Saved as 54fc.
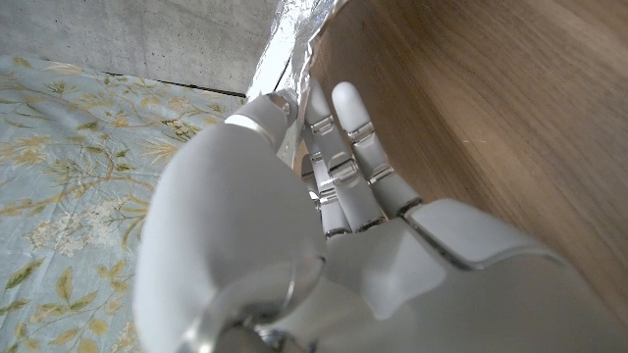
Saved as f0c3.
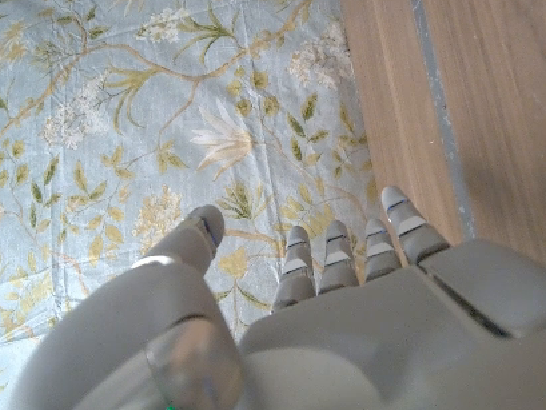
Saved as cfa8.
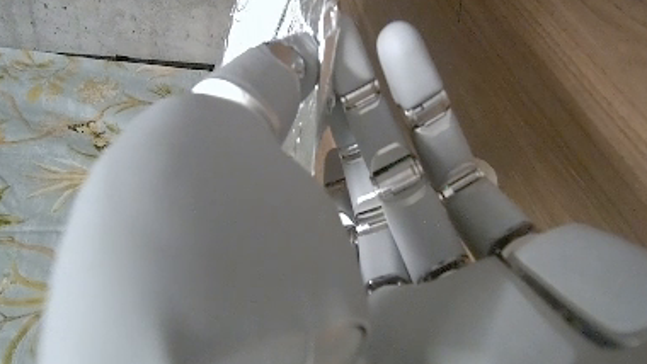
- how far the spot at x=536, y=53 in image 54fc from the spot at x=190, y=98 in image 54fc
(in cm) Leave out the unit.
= 90.9
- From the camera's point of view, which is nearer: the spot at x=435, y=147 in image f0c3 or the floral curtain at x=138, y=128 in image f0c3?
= spot at x=435, y=147 in image f0c3
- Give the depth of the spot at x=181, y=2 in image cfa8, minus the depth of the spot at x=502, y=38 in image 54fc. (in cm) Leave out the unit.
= 69.0
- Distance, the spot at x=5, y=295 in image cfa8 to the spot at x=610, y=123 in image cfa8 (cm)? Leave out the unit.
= 63.2
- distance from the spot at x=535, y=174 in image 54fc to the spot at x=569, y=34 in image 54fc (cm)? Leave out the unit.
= 11.0
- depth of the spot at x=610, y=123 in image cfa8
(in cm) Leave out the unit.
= 24.5
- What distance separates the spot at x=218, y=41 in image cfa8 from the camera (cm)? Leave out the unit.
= 100.5
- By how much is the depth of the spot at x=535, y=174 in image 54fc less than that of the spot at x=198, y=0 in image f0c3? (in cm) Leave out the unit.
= 36.7
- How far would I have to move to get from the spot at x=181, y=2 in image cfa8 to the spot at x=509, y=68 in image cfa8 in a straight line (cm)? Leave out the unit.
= 82.9
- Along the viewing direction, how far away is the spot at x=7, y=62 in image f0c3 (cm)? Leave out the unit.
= 61.2
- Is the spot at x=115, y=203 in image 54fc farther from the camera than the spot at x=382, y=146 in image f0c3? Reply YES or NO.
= YES
